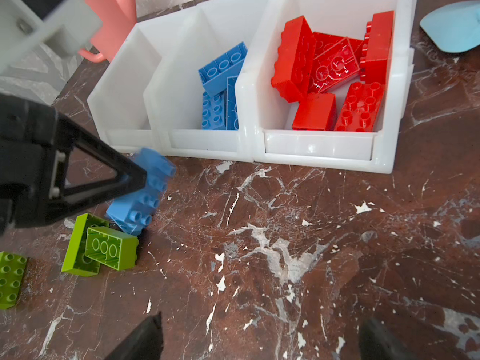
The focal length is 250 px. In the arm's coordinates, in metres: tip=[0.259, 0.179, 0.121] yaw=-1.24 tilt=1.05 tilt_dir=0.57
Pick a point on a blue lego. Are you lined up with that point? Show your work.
Blue lego: pixel (226, 67)
Spot straight below the gripper: (312, 335)
Error right in the picture: about -0.053 m
Error up in the picture: about 0.242 m
Picture right, in the arm's axes = (cos(yaw), sin(yaw)) = (cos(-1.24), sin(-1.24)) = (0.325, -0.946)
Picture up, in the arm's axes = (-sin(yaw), cos(yaw)) = (0.946, 0.325)
Move = error right * picture right + error up * picture up = -0.053 * (0.325, -0.946) + 0.242 * (0.946, 0.325) = (0.212, 0.129) m
New position = tip + move = (0.259, 0.179) + (0.212, 0.129) = (0.471, 0.308) m
Distance to move = sqrt(0.212^2 + 0.129^2) = 0.248 m
Lined up (within 0.02 m)? 0.248 >= 0.02, so no
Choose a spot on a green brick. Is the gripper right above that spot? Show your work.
Green brick: pixel (111, 246)
Spot straight below the gripper: (312, 335)
Error right in the picture: about -0.203 m
Error up in the picture: about 0.082 m
Picture right, in the arm's axes = (cos(yaw), sin(yaw)) = (cos(-1.24), sin(-1.24)) = (0.325, -0.946)
Picture up, in the arm's axes = (-sin(yaw), cos(yaw)) = (0.946, 0.325)
Move = error right * picture right + error up * picture up = -0.203 * (0.325, -0.946) + 0.082 * (0.946, 0.325) = (0.012, 0.219) m
New position = tip + move = (0.259, 0.179) + (0.012, 0.219) = (0.271, 0.398) m
Distance to move = sqrt(0.012^2 + 0.219^2) = 0.219 m
Lined up (within 0.02 m)? 0.219 >= 0.02, so no
